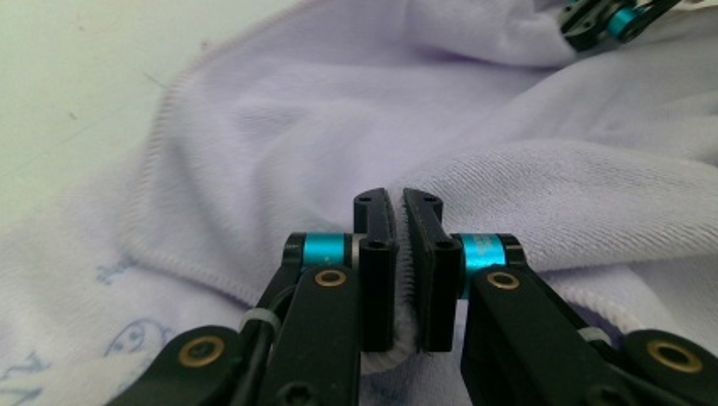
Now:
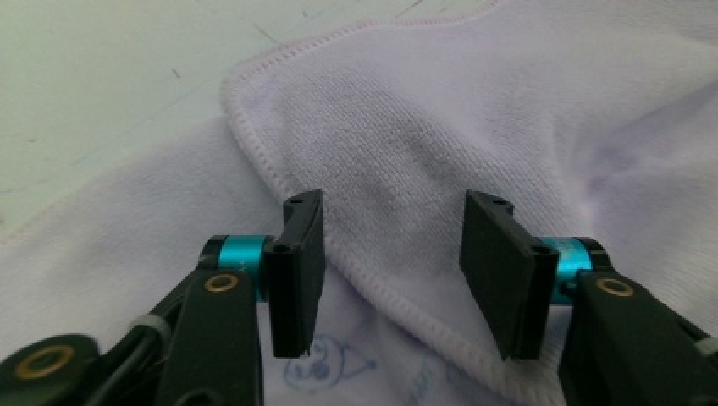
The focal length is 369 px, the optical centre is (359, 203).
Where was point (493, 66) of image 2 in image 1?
[340, 88]
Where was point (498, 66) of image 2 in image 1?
[344, 88]
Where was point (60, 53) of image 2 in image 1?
out of view
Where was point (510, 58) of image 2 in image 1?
[355, 81]
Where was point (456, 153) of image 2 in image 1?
[296, 151]
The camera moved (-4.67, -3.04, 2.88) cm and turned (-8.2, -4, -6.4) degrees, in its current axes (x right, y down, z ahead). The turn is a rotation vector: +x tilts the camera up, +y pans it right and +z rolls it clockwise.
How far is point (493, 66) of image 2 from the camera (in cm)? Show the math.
Match in image 1: (340, 88)
Lens distortion: small
Corrected for the turn = (340, 88) rotated by (8.2, 4, 6.4) degrees = (382, 27)
Parallax in x = 382 − 493 = -111 px
Pixels from centre = 382 − 359 = 23 px
Depth = (focal length × move right − pixels from centre × move ahead) / parallax = (369 × (-4.67) − 23 × 2.88) / (-111) = (-1723.23 − 66.24) / (-111) = -1789.47 / (-111) = 16.1 cm
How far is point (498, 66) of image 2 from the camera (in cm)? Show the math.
Match in image 1: (344, 88)
Lens distortion: small
Corrected for the turn = (344, 88) rotated by (8.2, 4, 6.4) degrees = (386, 27)
Parallax in x = 386 − 498 = -112 px
Pixels from centre = 386 − 359 = 27 px
Depth = (focal length × move right − pixels from centre × move ahead) / parallax = (369 × (-4.67) − 27 × 2.88) / (-112) = (-1723.23 − 77.76) / (-112) = -1800.99 / (-112) = 16.1 cm
